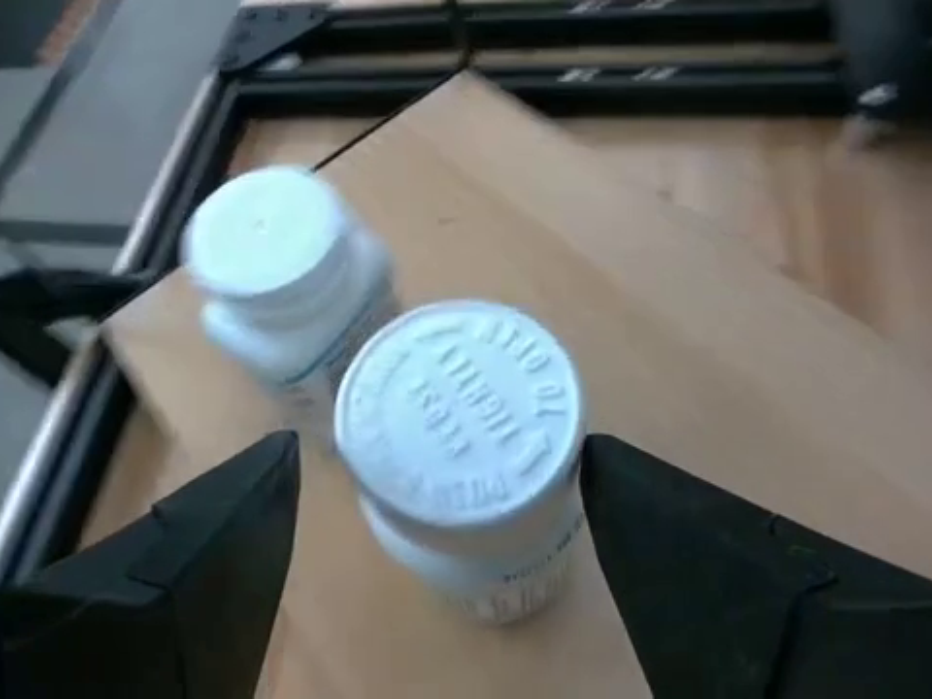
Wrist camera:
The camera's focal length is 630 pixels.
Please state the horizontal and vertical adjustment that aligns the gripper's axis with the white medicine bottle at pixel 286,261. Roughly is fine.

0.04 meters to the left; 0.03 meters up

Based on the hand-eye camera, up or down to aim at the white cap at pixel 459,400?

up

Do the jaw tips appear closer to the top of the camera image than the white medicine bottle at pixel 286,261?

no

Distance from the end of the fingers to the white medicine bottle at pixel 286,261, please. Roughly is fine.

0.06 meters

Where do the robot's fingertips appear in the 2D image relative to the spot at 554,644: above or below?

above

